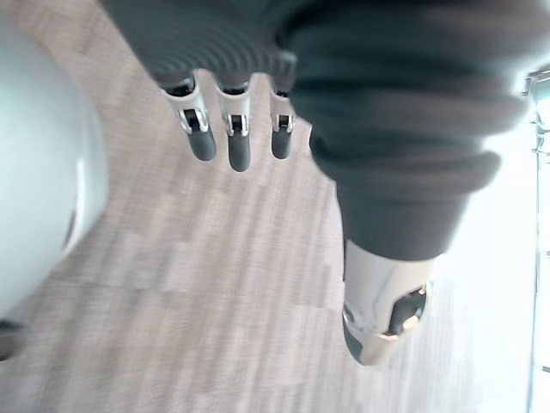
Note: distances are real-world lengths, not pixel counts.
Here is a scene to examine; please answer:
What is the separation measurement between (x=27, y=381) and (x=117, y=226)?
0.28 m

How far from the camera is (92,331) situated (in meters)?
0.48

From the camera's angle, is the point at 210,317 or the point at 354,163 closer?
the point at 354,163

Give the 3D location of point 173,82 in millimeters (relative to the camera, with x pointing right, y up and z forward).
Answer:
(-37, 45, 91)

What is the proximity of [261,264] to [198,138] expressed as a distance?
578 millimetres

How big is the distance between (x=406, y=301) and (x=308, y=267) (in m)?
0.74

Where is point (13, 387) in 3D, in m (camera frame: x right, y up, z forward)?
(-0.431, -0.282, 0.409)

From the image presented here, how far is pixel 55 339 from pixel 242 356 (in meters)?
0.39

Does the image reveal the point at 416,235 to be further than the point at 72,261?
No

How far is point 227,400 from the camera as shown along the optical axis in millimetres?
633

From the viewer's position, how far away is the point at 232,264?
2.149ft

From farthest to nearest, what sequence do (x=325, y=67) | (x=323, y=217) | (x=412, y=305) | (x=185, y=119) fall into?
1. (x=323, y=217)
2. (x=185, y=119)
3. (x=412, y=305)
4. (x=325, y=67)

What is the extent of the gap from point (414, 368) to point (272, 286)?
92.9cm

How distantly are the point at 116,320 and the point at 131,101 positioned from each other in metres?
0.43

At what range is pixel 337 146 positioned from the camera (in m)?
0.06

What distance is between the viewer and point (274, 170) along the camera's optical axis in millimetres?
741

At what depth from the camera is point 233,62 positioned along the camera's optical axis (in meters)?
0.06

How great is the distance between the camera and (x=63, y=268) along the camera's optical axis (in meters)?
0.46

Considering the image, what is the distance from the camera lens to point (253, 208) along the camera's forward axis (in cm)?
69.6

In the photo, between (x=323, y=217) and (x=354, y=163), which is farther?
(x=323, y=217)

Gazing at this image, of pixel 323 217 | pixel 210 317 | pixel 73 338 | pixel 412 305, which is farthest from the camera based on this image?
pixel 323 217

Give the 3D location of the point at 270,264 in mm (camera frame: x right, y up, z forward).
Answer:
(-30, -144, 724)

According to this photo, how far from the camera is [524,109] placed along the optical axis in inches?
2.00
